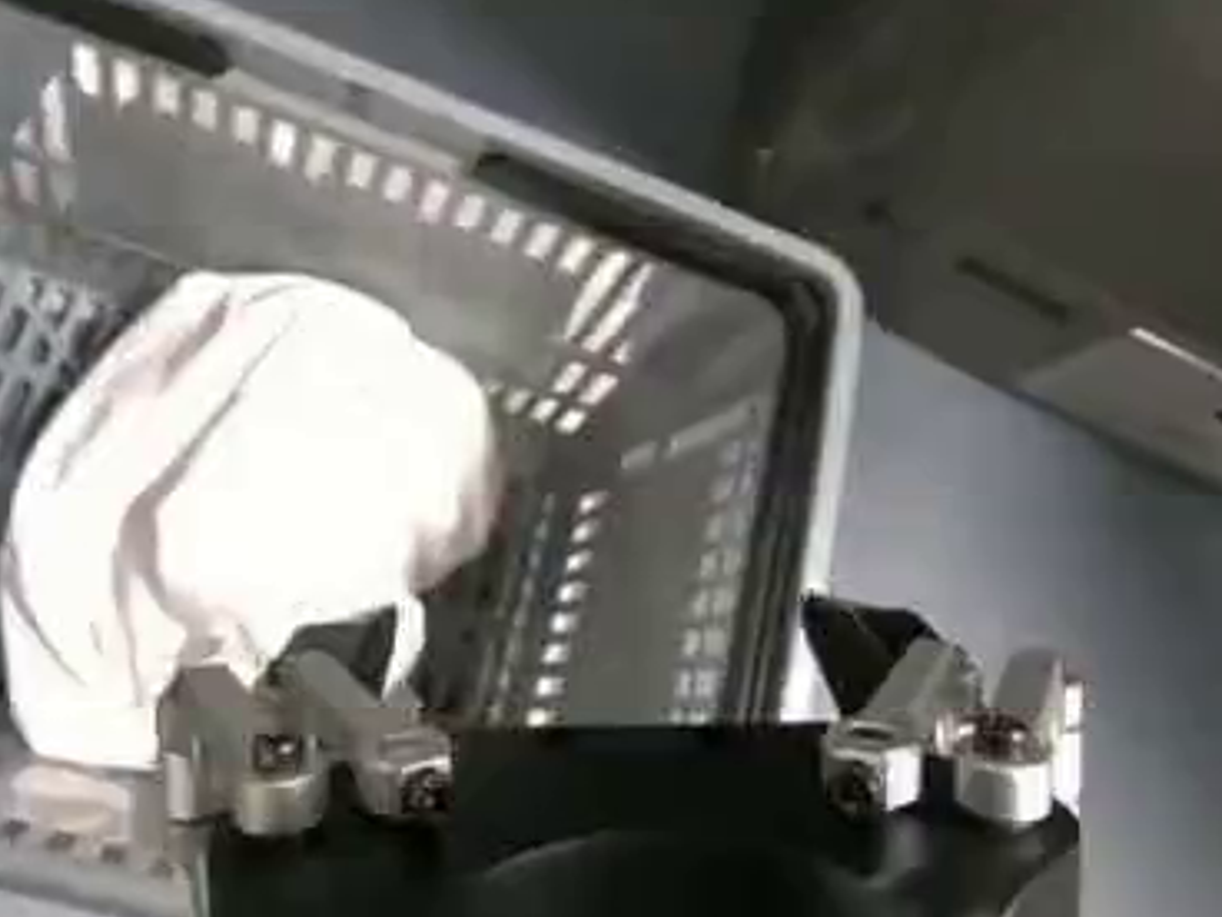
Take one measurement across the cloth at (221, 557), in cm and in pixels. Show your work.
Real size: about 26.3 cm
Edges: (97, 766), (374, 301)
Size in pixels = sqrt((374 - 97)^2 + (766 - 301)^2) = 541 px
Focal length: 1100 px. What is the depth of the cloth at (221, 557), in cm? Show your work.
Depth = focal length * real size / size in pixels = 1100 * 26.3 / 541 = 53.5 cm
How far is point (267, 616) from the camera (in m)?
0.528
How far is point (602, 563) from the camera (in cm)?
58.5
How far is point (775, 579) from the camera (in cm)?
44.0
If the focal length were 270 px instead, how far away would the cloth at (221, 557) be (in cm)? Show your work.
Depth = focal length * real size / size in pixels = 270 * 26.3 / 541 = 13.1 cm
